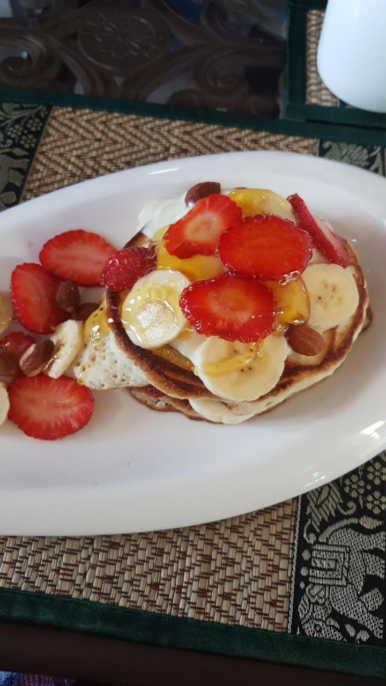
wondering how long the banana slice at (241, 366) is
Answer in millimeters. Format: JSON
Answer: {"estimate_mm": 37}
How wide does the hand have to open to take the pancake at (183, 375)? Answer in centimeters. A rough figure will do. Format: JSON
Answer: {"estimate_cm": 12}
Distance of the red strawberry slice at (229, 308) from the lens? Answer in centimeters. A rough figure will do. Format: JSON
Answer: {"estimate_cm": 30}
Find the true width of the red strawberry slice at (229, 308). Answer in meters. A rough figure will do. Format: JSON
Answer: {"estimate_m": 0.03}
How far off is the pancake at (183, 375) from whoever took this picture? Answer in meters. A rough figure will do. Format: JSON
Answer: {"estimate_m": 0.32}
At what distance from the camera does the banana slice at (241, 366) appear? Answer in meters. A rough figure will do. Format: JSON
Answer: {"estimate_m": 0.30}
